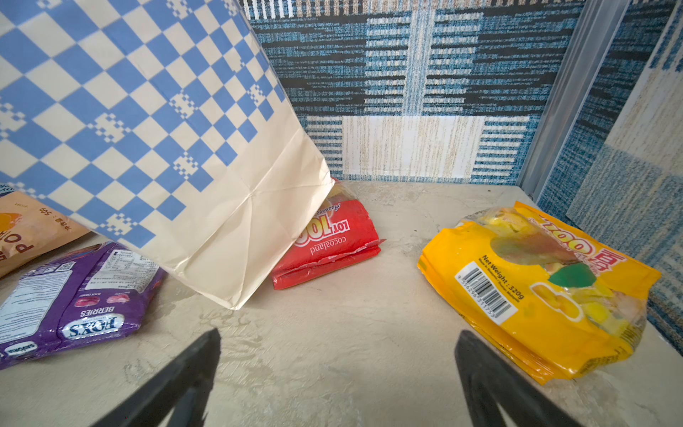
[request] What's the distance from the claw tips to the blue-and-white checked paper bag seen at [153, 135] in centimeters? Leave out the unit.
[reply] 16.2
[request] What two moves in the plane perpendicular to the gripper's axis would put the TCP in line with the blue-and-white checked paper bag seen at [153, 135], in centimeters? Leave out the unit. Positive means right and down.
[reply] (-11.6, -5.8)
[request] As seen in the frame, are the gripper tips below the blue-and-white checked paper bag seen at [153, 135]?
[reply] yes
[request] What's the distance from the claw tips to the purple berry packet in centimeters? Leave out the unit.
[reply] 26.7
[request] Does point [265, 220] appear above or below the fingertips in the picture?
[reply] above
